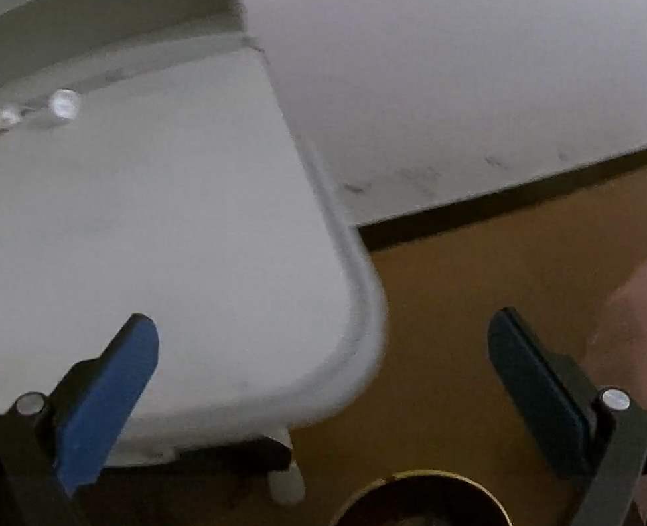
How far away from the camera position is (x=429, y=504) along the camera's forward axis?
57.7 centimetres

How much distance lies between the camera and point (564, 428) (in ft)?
0.246

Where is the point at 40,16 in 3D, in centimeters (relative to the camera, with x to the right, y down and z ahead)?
(-45.9, -37.5, 44.6)

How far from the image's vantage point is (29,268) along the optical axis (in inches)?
10.09

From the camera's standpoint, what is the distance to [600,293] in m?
0.908

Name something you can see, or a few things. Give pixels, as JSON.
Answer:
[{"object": "brown floor", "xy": [488, 273]}]

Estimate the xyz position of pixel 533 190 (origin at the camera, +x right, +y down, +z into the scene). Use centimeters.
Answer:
(64.1, -20.4, 111.4)

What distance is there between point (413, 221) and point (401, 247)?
3.12 inches

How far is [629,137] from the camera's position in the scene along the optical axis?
3.423 ft

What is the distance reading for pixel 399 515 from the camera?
0.587 m

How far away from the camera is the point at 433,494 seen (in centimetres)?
56.2

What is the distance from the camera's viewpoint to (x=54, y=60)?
1.672 feet

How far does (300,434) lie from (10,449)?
0.791m

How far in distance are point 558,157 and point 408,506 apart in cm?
95.5
